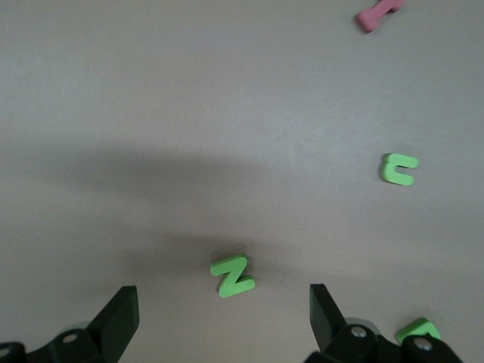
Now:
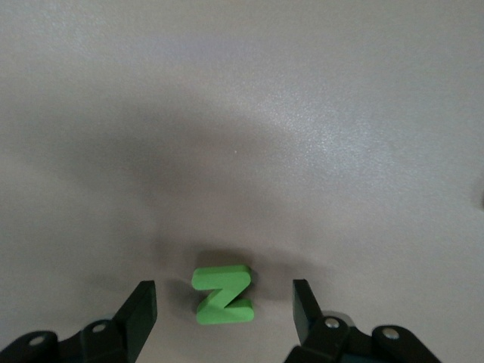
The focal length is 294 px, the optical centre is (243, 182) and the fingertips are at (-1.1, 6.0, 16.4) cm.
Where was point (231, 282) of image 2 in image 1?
[235, 266]
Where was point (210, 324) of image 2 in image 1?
[229, 296]
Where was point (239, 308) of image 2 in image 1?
[244, 282]
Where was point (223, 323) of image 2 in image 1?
[236, 293]
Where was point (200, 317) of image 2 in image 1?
[222, 293]
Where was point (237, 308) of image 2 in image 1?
[243, 281]
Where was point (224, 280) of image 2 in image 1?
[231, 265]
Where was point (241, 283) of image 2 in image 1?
[241, 265]
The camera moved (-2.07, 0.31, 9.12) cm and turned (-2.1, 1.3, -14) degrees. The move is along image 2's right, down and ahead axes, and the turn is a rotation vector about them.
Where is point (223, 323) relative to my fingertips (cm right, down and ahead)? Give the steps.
Same point in image 1: (236, 293)
Lens distortion: small
With the camera's turn undone = (236, 293) rotated by (2.1, -1.3, 14) degrees = (204, 275)
Disparity in y = 275 - 323 = -48 px
Pixels from centre = 275 - 182 = 93 px
Depth = (focal length * move down - pixels from centre * move ahead) / disparity = (294 * 0.31 - 93 * 9.12) / (-48) = (91.14 - 848.16) / (-48) = -757.02 / (-48) = 15.8 cm
Right of the camera = (x - centre x) * depth / focal length = (223 - 243) * 15.8 / 294 = -1.1 cm
Down from the camera = (y - centre y) * depth / focal length = (323 - 182) * 15.8 / 294 = 7.6 cm
From the fingertips = (right, down, depth) - fingertips = (-1.1, 7.6, 15.8) - (-1.1, 6.0, 16.4) = (0.0, 1.6, -0.6) cm
Is that point where the fingertips would close? maybe
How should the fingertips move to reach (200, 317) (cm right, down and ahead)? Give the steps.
Same point in image 1: (222, 293)
Lens distortion: small
With the camera's turn undone = (222, 293) rotated by (2.1, -1.3, 14) degrees = (191, 272)
Disparity in y = 272 - 317 = -45 px
Pixels from centre = 272 - 182 = 90 px
Depth = (focal length * move down - pixels from centre * move ahead) / disparity = (294 * 0.31 - 90 * 9.12) / (-45) = (91.14 - 820.8) / (-45) = -729.66 / (-45) = 16.2 cm
Right of the camera = (x - centre x) * depth / focal length = (200 - 243) * 16.2 / 294 = -2.4 cm
Down from the camera = (y - centre y) * depth / focal length = (317 - 182) * 16.2 / 294 = 7.4 cm
From the fingertips = (right, down, depth) - fingertips = (-2.4, 7.4, 16.2) - (-1.1, 6.0, 16.4) = (-1.3, 1.4, -0.2) cm
Is that point where the fingertips would close? maybe
